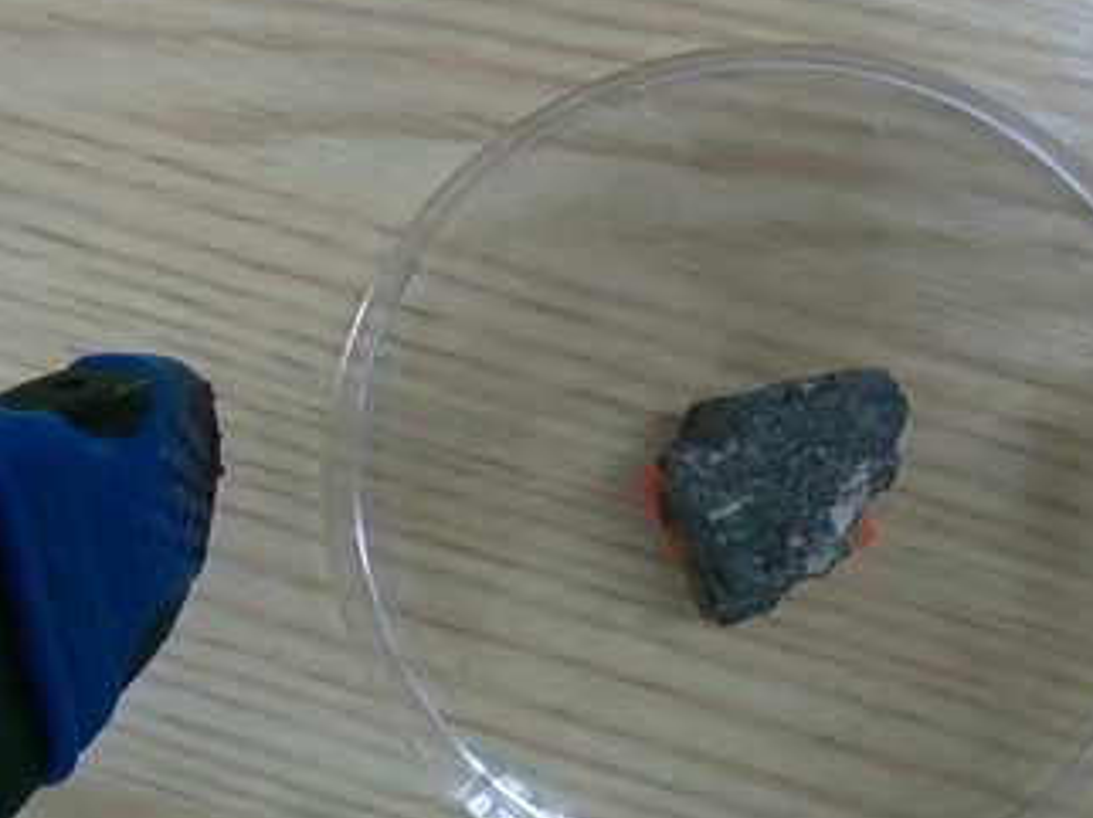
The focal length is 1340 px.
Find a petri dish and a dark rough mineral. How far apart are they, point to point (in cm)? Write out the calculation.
Petri dish: pixel (721, 222), depth ≈ 14.3 cm
Dark rough mineral: pixel (768, 470), depth ≈ 13.6 cm
Difference in the image plane ≈ 2.6 cm
Depth difference = 14.3 - 13.6 = 0.7 cm
Distance = sqrt(difference in the image plane^2 + depth difference^2) = sqrt(2.6^2 + 0.7^2) = 2.7 cm
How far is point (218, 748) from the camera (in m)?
0.159
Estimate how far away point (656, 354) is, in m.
0.146
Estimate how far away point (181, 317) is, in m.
0.152
